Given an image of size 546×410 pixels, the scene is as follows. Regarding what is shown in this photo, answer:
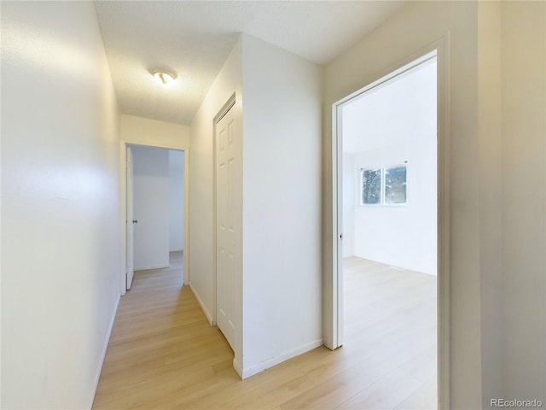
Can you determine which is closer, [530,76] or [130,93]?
[530,76]

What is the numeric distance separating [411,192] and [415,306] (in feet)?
7.61

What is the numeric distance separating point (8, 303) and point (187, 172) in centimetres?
294

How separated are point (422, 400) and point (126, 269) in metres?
3.51

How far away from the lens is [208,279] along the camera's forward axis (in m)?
2.39

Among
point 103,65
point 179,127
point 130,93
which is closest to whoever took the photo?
point 103,65

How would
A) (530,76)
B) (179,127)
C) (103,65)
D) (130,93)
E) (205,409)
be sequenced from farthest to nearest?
1. (179,127)
2. (130,93)
3. (103,65)
4. (205,409)
5. (530,76)

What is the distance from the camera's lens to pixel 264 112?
5.32ft

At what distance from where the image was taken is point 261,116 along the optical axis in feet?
5.28

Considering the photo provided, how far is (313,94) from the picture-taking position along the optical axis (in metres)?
1.88

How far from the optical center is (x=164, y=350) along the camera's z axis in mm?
1812

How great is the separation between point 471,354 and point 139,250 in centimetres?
480

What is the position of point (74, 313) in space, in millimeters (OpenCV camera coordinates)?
(-944, 518, 1016)

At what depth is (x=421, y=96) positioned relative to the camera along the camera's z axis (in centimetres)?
243

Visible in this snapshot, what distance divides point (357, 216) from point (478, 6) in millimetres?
4508

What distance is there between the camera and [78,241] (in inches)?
42.3

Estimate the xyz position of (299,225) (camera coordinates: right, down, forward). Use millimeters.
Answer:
(227, 176, 1801)

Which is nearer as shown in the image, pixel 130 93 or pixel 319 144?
pixel 319 144

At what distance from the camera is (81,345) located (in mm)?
1110

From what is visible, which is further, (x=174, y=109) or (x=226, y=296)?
(x=174, y=109)

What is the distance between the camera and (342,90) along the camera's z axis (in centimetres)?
173

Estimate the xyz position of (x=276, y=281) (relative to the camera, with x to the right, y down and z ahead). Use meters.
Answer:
(0.03, 0.60, 1.68)

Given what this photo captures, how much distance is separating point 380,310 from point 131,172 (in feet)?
13.3
